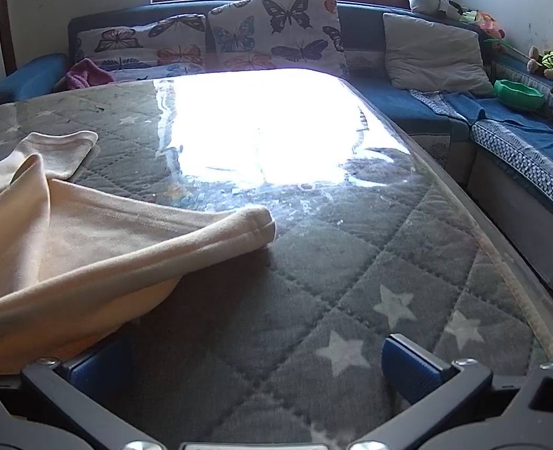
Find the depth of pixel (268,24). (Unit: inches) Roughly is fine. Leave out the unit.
62
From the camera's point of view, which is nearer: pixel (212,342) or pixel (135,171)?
pixel (212,342)
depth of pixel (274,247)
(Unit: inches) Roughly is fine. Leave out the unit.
8
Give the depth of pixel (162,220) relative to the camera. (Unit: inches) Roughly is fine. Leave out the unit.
8
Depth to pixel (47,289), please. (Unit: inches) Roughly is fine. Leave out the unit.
4
